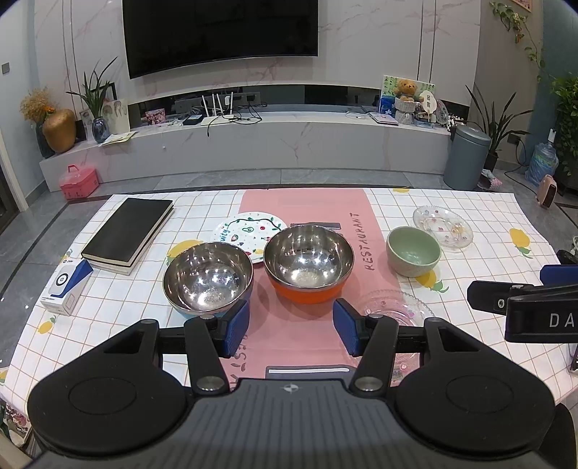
How far back from the lens is the fruit-print plate near [249, 231]? A rough figure will do. Reply in plain English. The depth of the fruit-print plate near [249, 231] is 20 in.
Pick the farther one: the pink runner near [307, 209] or the orange bowl near [309, 265]. Reply in plain English. From the camera's viewpoint, the farther of the pink runner near [307, 209] and the orange bowl near [309, 265] is the pink runner.
Give the depth of the black book near [126, 231] relative to the camera. A rough figure will do. Reply in plain English. Along the camera's viewing axis, the black book near [126, 231] is 19 in out.
What's the depth of pixel [81, 201] in this frame? A rough figure will do. Reply in plain English. The camera sees pixel [81, 201] at a depth of 57 in.
How far away does pixel [110, 192] sit from the point where this was shot? A rough figure will do. Reply in plain English. The depth of pixel [110, 192] is 59 in.
